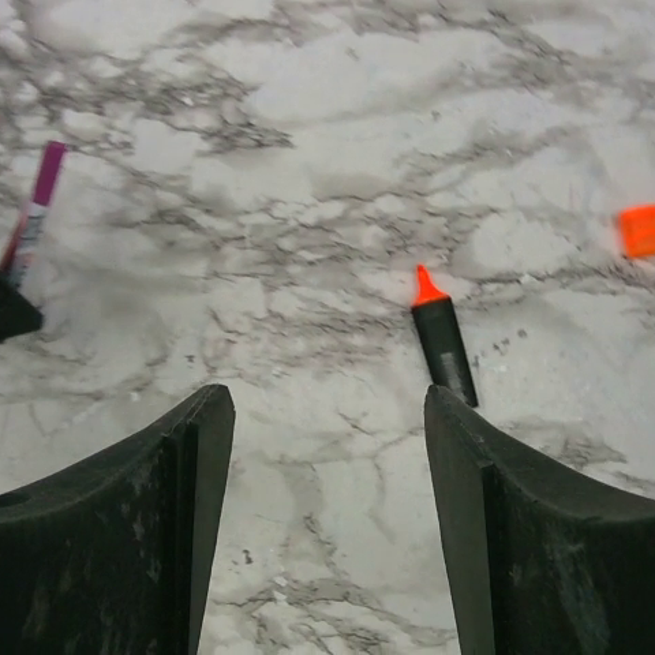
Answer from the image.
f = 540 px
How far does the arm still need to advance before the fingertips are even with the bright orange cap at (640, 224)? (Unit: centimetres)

19 centimetres

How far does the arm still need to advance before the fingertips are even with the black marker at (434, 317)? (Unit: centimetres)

15 centimetres

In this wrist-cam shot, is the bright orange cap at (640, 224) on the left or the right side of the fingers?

right

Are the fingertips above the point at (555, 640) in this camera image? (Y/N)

Y

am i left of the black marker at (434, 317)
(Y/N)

Y

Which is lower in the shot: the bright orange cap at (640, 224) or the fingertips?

the fingertips

